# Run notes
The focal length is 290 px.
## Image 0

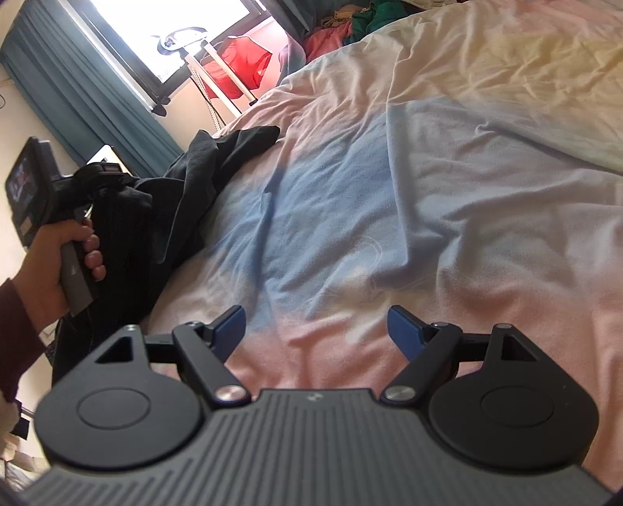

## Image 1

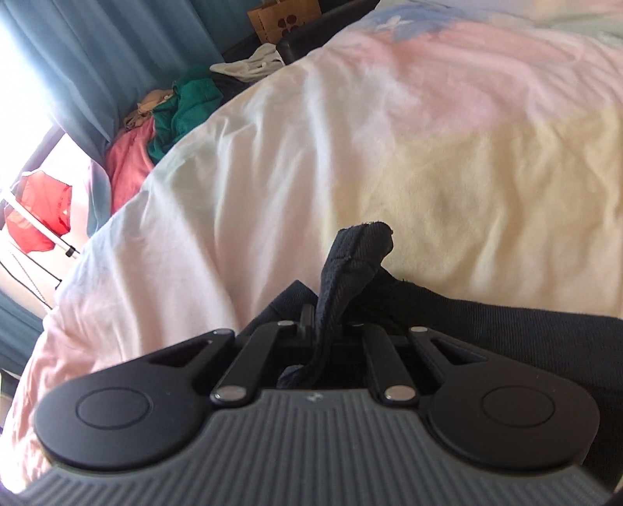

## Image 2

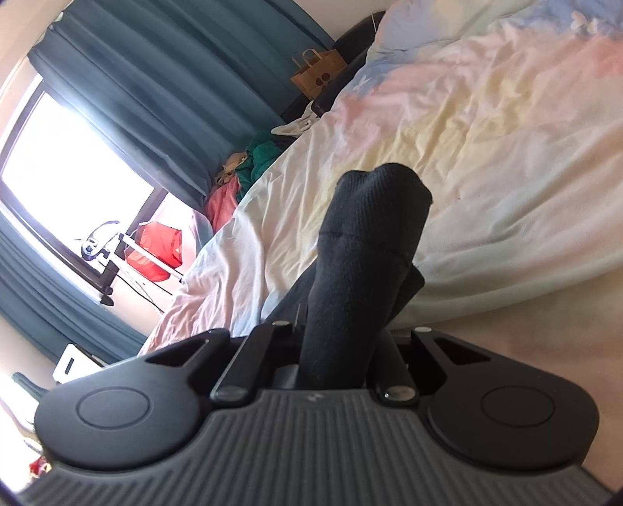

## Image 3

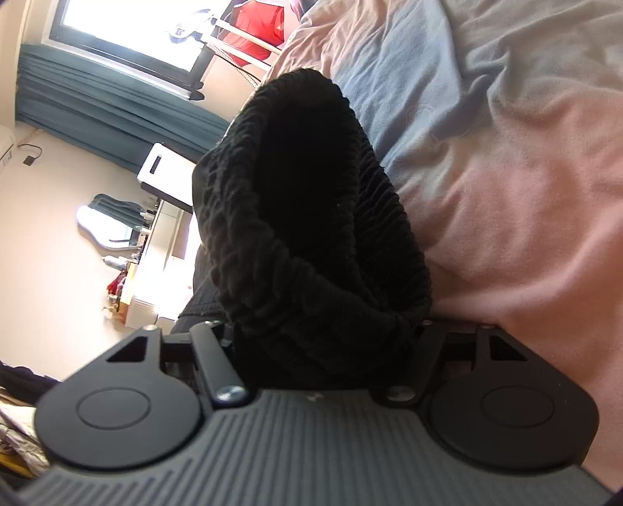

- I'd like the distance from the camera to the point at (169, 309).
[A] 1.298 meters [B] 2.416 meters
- A
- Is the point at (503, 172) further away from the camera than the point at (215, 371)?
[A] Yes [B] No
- A
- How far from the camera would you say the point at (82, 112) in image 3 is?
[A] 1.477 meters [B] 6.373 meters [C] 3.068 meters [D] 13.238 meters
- A
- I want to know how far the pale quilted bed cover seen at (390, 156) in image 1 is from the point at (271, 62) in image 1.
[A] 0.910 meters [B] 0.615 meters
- A
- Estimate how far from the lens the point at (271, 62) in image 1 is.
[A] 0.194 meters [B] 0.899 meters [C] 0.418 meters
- B
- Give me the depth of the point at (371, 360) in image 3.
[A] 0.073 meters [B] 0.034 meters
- A
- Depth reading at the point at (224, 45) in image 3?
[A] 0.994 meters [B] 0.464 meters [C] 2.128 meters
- A
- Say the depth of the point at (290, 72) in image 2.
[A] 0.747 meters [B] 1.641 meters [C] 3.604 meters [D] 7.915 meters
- B
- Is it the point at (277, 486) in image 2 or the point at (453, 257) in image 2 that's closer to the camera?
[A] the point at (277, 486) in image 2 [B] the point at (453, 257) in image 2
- A
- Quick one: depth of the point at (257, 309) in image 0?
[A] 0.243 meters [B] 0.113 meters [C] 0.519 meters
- A
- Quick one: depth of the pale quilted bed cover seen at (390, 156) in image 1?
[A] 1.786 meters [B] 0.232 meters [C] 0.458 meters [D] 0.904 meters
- B
